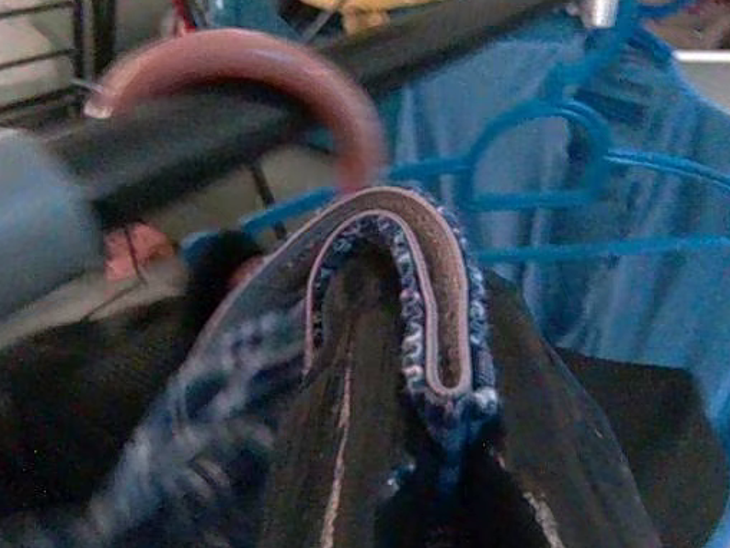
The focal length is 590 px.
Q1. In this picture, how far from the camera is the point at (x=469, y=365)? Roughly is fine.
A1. Approx. 6 cm.

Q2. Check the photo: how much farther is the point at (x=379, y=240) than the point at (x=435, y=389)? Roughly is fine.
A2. Approx. 2 cm.

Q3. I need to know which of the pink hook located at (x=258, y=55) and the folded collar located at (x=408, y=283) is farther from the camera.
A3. The pink hook.

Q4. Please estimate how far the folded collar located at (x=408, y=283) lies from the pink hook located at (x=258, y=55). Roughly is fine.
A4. Approx. 7 cm.

